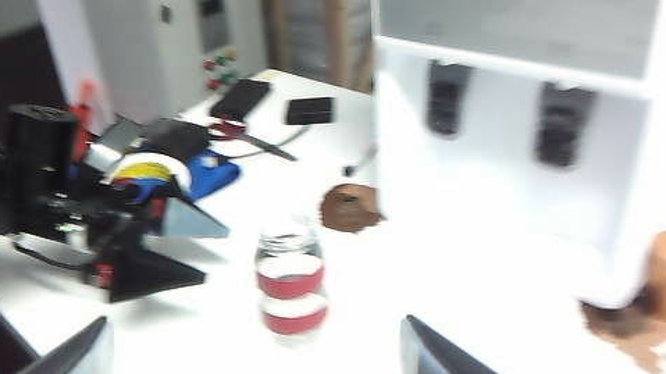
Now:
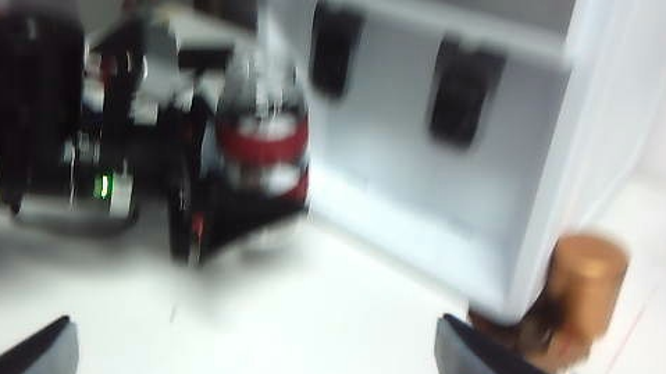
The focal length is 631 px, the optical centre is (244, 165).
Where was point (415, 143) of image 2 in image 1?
[520, 168]
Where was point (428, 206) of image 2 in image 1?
[535, 221]
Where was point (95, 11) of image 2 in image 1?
[180, 74]
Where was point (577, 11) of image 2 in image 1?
[653, 55]
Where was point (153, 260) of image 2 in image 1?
hidden
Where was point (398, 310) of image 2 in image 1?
[519, 309]
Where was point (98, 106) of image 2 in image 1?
moved
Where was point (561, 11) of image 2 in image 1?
[640, 56]
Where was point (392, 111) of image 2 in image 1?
[499, 143]
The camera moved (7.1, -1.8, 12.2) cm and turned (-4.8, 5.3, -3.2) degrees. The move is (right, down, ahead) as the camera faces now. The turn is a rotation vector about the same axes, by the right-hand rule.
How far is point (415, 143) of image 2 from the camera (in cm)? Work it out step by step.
In image 1: (520, 168)
Lens distortion: small
With the camera's turn undone = (520, 168) rotated by (4.8, -5.3, 3.2) degrees = (454, 129)
Parallax in x = 454 - 415 = 39 px
Pixels from centre = 454 - 244 = 210 px
Depth = (focal length * move right - pixels from centre * move ahead) / parallax = (631 * 7.1 - 210 * 12.2) / 39 = (4480.1 - 2562) / 39 = 1918.1 / 39 = 49.2 cm
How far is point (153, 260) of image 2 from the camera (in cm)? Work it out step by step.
In image 1: hidden, so can't triangulate
Depth by eye ≈ 54.4 cm
